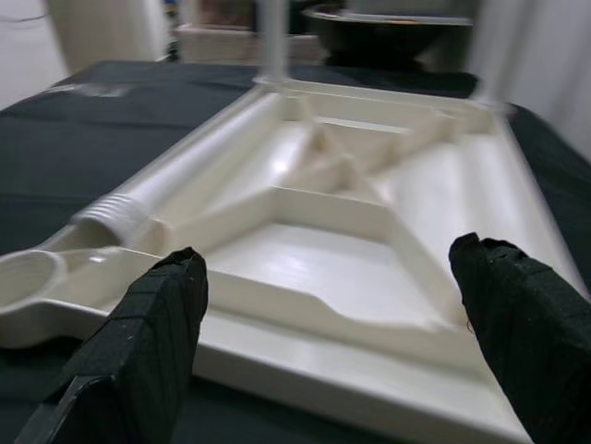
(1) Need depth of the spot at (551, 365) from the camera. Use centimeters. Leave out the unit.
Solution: 6.6
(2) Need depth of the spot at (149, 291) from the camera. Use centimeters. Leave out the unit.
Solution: 7.7
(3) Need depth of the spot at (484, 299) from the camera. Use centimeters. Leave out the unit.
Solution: 8.9
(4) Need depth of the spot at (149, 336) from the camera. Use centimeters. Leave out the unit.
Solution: 6.7
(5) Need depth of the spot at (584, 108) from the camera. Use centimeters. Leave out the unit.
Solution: 48.4
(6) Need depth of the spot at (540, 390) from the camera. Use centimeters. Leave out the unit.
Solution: 7.0
